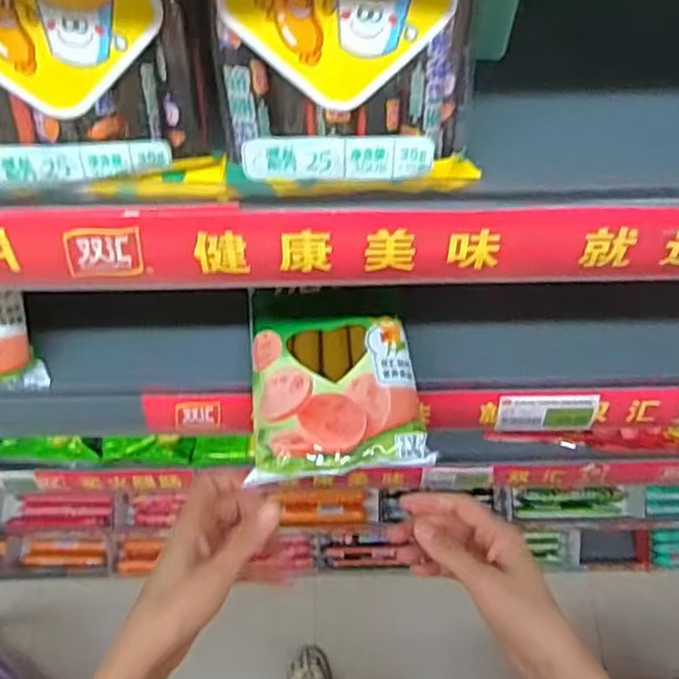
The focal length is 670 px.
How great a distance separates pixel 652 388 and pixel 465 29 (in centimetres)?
35.9

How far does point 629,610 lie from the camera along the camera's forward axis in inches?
50.95

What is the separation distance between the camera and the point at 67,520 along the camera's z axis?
3.288 feet

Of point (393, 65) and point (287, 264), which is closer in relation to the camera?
point (393, 65)

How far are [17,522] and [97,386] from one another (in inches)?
22.29

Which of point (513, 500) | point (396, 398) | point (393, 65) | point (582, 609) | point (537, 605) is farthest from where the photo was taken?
point (582, 609)

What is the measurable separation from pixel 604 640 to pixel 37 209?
4.425ft

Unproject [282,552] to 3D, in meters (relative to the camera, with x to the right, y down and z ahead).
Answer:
(-0.102, 0.382, 1.207)

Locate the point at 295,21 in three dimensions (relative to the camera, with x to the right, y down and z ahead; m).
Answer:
(-0.017, -0.123, 0.260)

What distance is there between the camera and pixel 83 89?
0.916ft

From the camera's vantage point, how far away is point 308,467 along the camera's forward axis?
1.472 feet

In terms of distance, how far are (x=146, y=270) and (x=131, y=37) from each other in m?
0.106

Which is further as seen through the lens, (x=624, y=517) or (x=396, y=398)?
(x=624, y=517)

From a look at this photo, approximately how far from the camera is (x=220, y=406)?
54.2 centimetres

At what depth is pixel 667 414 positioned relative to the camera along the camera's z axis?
543 mm

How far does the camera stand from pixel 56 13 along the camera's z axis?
262mm

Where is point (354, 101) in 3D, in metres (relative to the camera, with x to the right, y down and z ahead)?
(0.006, -0.098, 0.278)

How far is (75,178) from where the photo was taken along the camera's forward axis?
301 millimetres

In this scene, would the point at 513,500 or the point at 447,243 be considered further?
the point at 513,500

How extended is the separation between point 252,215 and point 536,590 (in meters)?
0.296

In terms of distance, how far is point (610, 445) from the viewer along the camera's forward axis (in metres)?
0.739

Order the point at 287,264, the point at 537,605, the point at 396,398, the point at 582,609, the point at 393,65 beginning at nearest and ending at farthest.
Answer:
the point at 393,65, the point at 287,264, the point at 537,605, the point at 396,398, the point at 582,609

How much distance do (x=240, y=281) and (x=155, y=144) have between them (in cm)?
7.6
